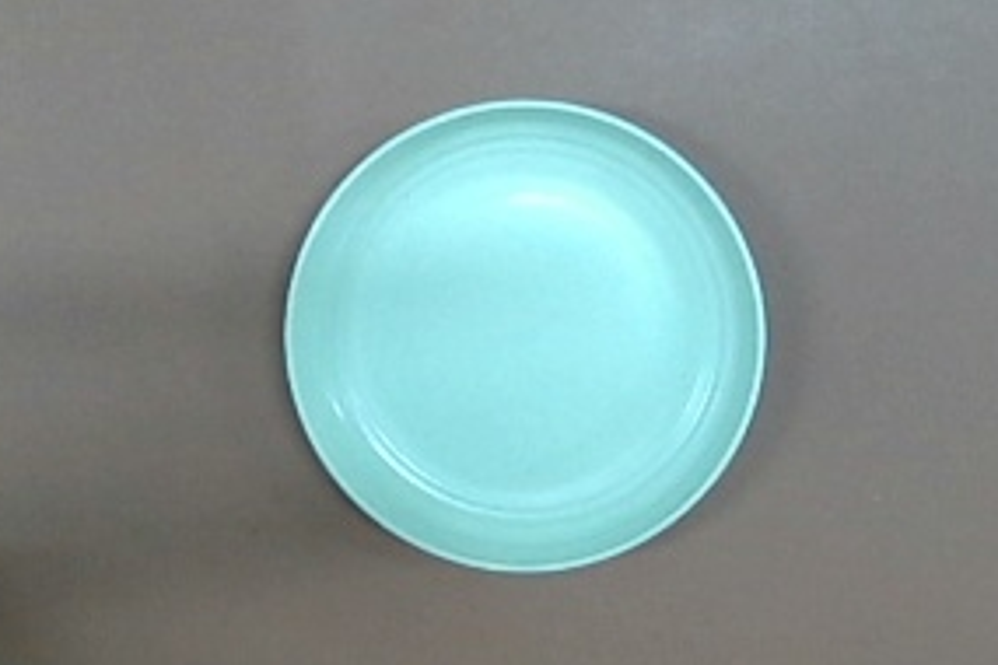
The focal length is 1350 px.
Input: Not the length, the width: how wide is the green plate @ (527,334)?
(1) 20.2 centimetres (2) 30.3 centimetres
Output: 1
